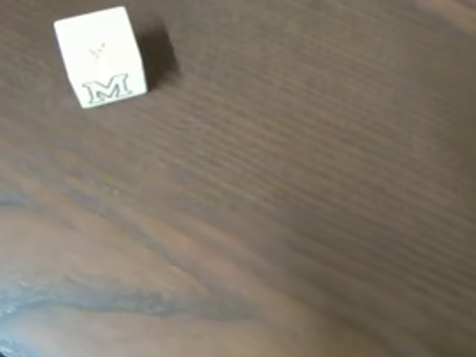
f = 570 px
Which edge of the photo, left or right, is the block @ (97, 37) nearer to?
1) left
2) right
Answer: 1
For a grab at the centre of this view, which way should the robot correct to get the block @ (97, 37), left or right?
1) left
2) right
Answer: 1
